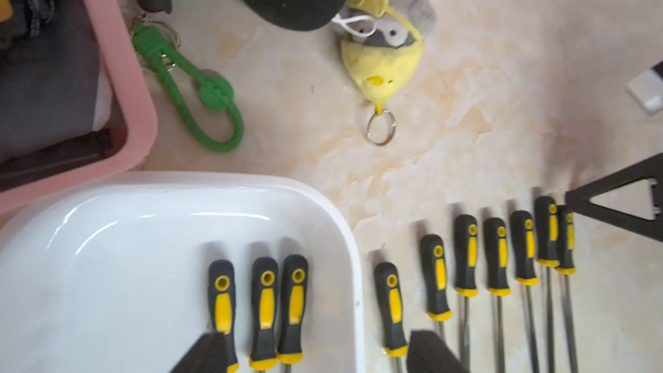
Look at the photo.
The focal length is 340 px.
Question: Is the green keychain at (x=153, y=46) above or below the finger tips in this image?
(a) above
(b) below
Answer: a

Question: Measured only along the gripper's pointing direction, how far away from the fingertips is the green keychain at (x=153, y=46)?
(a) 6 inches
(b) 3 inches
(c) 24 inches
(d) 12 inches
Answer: a

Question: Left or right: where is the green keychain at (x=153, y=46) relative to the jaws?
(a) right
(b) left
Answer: b

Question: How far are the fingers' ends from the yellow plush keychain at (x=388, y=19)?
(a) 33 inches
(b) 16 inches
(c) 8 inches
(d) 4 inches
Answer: c

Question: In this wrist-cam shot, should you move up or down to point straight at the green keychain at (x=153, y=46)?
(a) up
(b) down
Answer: a

